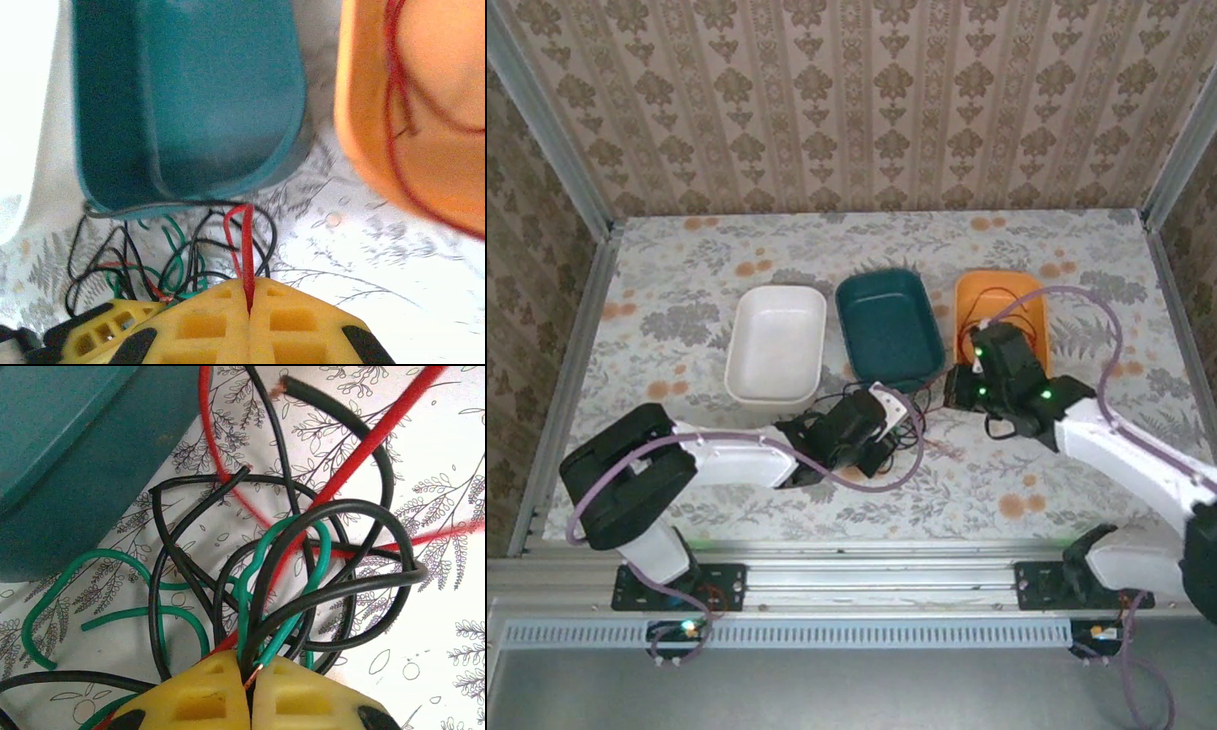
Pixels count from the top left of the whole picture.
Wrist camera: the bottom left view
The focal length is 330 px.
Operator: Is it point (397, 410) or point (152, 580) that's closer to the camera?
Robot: Point (397, 410)
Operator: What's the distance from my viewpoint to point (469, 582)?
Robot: 4.9 inches
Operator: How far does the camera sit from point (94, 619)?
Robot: 5.0 inches
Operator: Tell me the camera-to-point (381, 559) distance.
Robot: 5.1 inches
